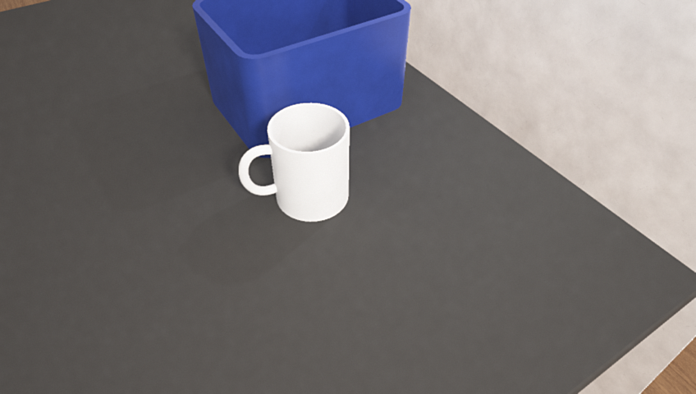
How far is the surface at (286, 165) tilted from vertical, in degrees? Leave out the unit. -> 0
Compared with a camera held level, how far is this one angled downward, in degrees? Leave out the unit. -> 46
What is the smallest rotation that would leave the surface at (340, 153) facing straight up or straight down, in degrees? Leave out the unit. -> 90
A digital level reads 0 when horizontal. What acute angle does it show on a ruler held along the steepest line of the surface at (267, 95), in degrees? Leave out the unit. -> 90
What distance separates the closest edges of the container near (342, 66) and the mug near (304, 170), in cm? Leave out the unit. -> 4.0
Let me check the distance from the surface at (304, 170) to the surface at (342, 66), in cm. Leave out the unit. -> 16.7
